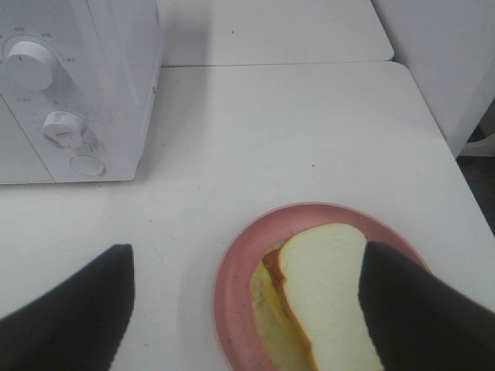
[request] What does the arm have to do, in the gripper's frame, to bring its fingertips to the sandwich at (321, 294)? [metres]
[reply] Looks like 0.066 m to the right, 0.143 m down and 0.167 m forward.
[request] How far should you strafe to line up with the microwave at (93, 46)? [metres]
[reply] Roughly 0.127 m to the left.
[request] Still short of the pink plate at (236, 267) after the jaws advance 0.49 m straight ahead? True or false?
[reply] false
